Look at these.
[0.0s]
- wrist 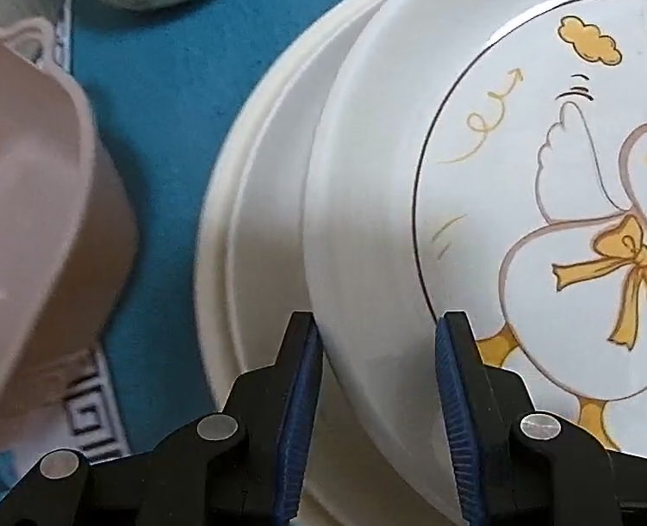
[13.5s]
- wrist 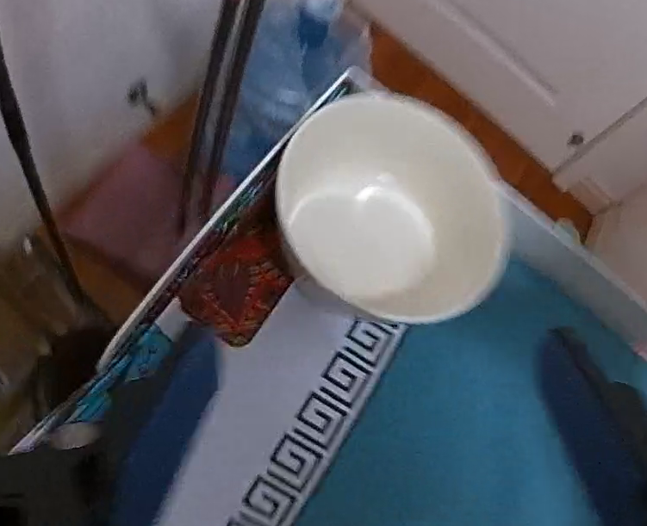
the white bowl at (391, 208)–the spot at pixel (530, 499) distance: 19 cm
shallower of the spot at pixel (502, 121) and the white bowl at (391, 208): The white bowl at (391, 208)
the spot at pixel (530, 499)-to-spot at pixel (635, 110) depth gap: 89 cm
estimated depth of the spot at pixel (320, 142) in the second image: 28 cm
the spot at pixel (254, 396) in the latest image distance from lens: 26 cm
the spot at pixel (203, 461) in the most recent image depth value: 24 cm
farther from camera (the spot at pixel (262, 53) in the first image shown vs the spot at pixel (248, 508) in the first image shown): The spot at pixel (262, 53) in the first image shown
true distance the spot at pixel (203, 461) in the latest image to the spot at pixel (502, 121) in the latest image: 148 cm
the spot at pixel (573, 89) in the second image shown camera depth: 125 cm
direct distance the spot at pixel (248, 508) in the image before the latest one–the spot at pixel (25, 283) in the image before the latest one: 18 cm
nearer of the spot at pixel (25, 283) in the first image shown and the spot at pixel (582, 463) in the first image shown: The spot at pixel (582, 463) in the first image shown
